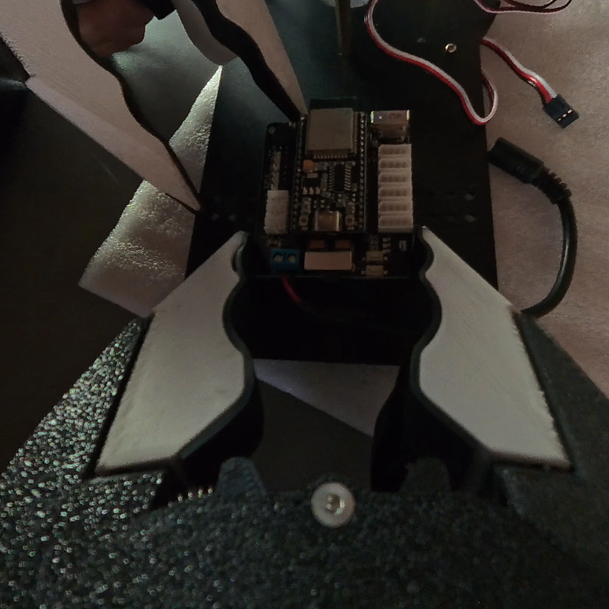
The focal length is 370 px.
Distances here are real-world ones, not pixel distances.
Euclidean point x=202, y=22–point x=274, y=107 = 4.5 centimeters.
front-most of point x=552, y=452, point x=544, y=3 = Point x=552, y=452.
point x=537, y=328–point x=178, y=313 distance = 8.7 centimeters.
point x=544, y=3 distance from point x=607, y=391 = 19.6 centimeters.
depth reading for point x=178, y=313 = 9.6 centimeters.
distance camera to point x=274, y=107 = 17.7 centimeters.
